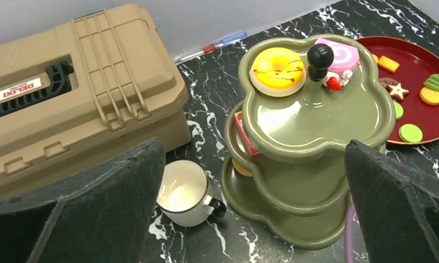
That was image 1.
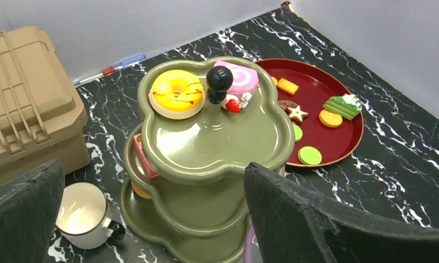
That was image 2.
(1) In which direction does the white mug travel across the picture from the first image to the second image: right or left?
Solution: left
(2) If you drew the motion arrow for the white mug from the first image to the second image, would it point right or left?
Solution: left
